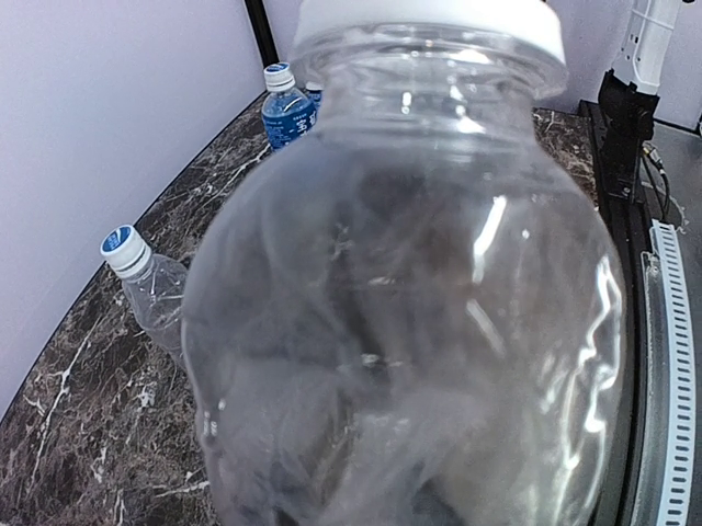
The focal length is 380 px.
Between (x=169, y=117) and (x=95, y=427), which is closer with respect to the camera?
(x=95, y=427)

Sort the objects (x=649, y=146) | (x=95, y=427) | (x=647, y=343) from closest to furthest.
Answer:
(x=647, y=343) < (x=95, y=427) < (x=649, y=146)

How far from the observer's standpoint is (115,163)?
1.803ft

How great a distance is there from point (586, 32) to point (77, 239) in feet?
3.21

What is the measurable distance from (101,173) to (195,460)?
0.48 metres

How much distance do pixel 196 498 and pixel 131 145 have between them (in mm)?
562

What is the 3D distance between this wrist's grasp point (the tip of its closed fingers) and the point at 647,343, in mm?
395

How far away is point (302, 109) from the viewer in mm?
384

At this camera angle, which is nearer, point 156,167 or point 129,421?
point 129,421

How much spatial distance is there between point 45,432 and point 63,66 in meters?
0.53

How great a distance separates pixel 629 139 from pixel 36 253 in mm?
900

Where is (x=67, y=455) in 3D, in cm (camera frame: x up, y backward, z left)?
(-23.6, -33.7, 34.0)

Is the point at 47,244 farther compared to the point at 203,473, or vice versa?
the point at 47,244

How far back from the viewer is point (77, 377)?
40.7 centimetres

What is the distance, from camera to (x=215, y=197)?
58.4 cm

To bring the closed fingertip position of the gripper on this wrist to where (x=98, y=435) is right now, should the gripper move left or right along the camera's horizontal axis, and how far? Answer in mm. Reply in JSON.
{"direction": "left", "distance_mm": 293}

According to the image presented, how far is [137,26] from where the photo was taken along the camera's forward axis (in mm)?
498

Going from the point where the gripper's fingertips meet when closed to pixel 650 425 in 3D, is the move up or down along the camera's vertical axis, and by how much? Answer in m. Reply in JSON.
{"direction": "down", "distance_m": 0.103}

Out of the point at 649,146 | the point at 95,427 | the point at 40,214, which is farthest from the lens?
the point at 649,146

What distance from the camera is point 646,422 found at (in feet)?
0.85

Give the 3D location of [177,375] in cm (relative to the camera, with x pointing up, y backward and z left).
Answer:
(-12.7, -39.1, 18.9)

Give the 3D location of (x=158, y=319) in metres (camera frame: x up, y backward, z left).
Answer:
(-0.040, -0.251, 0.134)

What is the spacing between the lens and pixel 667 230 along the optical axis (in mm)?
387

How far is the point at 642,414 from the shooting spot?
267mm

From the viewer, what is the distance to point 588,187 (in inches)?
18.27

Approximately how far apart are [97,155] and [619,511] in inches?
32.12

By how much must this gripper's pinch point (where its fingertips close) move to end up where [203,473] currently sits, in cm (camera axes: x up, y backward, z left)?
(-15.3, -22.3, 13.9)
